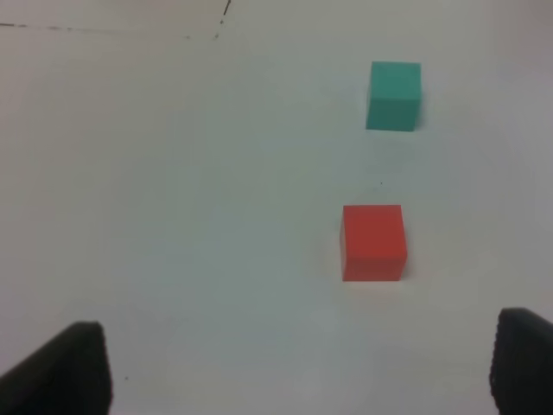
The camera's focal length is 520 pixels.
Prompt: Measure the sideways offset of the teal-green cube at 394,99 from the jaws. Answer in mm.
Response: right by 102

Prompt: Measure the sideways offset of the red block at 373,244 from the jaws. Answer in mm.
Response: right by 69

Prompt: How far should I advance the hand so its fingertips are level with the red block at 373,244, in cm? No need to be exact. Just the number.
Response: 22

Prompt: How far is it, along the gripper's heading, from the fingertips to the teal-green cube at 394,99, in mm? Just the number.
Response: 329

